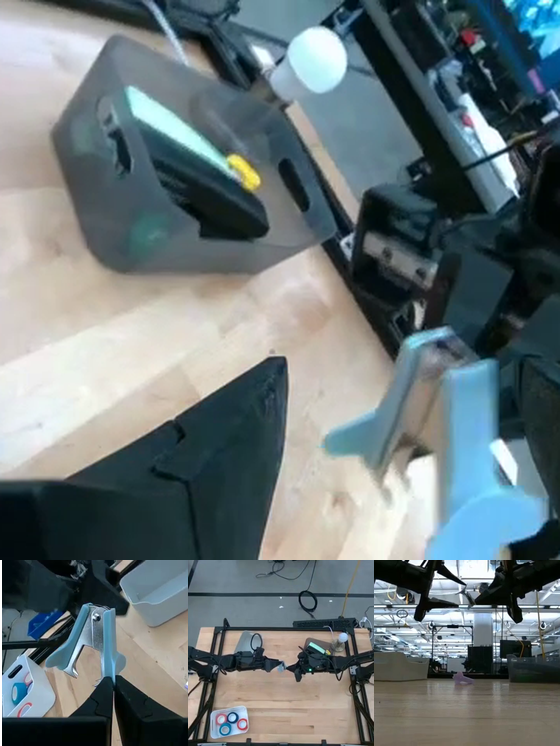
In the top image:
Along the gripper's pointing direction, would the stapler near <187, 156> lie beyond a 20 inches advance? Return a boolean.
False
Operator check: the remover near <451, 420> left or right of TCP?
Should be right.
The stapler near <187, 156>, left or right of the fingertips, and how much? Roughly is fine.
About 13 centimeters left, I think.
